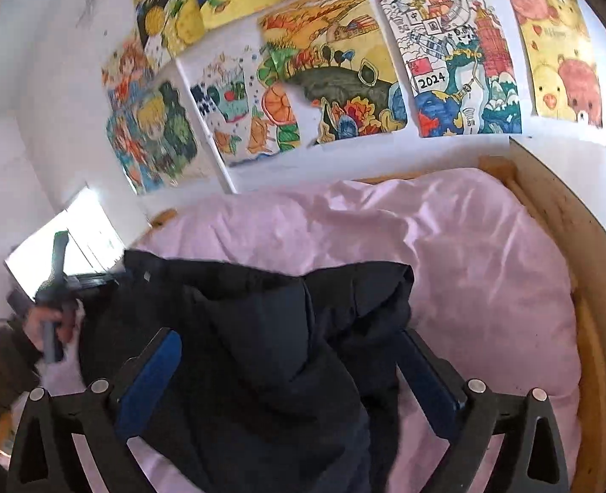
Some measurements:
Q1. What's the z-distance of the surface at 446,280 from the camera (m)? Digits only.
A1. 0.271

Q2. What's the z-distance of the surface at 380,379 from the camera (m)? Digits only.
A2. 0.216

Q3. What's the z-distance of the surface at 143,370 from the camera (m)? Digits only.
A3. 0.068

Q4. What's the z-distance of the surface at 75,192 from the camera (m)? Digits only.
A4. 1.219

